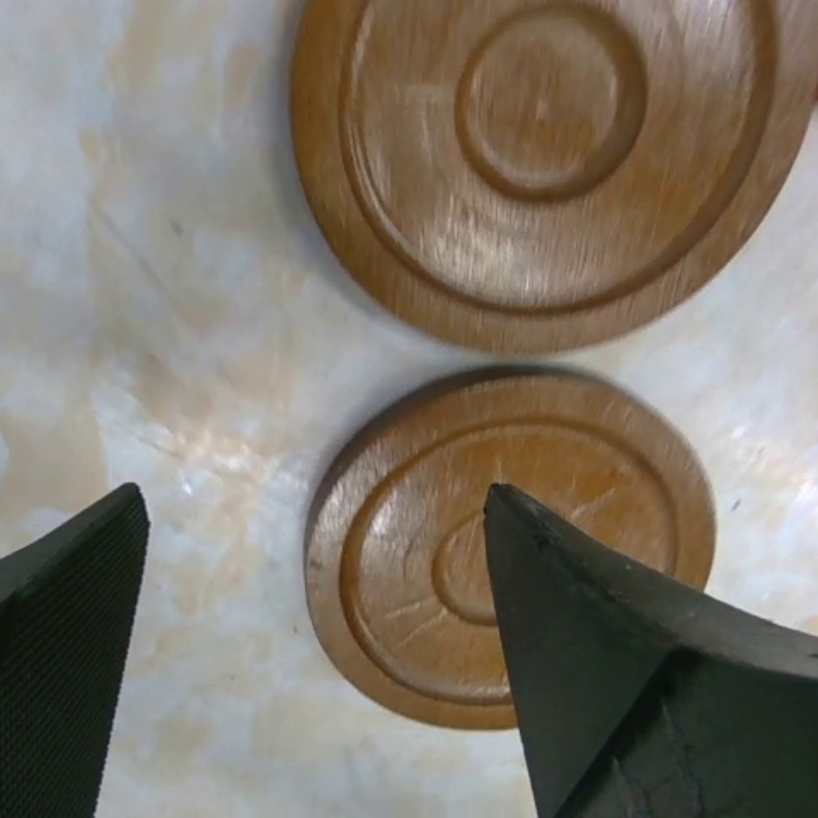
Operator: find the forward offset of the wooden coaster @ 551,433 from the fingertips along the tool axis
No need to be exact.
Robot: It's 3 cm.
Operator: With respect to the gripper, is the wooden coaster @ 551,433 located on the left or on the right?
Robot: Looks like right.
